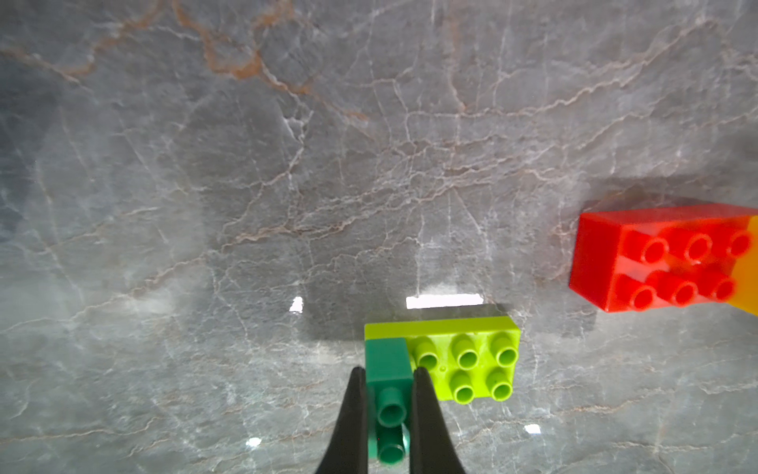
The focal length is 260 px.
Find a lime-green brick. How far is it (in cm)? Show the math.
Position in the image: (467, 351)
Edge pixels: (441, 320), (446, 400)
Span in pixels = √((446 - 441)² + (400 - 320)²) = 80 px
Physical span ≈ 2.9 cm
Distance = focal length × physical span / span in pixels = 260 × 2.9 / 80 = 9.4 cm
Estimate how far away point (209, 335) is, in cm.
9.8
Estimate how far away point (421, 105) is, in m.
0.081
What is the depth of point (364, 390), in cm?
8.1
